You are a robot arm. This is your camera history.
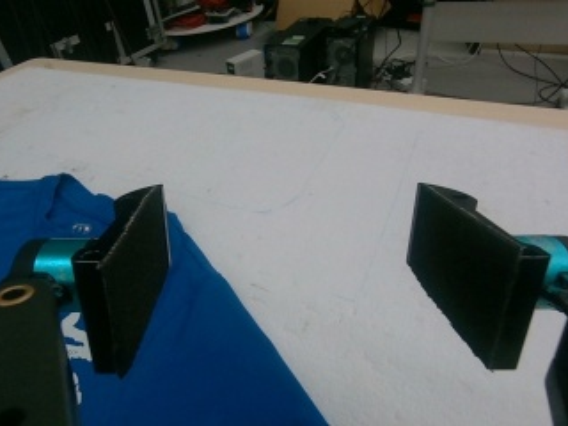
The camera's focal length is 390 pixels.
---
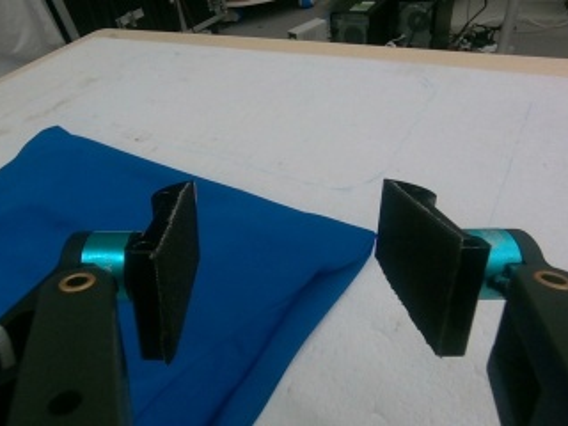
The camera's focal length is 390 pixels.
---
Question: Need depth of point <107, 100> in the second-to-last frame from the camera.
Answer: About 50.0 centimetres.

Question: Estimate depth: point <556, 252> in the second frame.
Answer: Approximately 21.4 centimetres.

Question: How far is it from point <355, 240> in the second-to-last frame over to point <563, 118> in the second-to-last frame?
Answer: Close to 25.5 centimetres.

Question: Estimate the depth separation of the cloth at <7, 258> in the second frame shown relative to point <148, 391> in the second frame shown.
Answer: Estimated 8.0 centimetres.

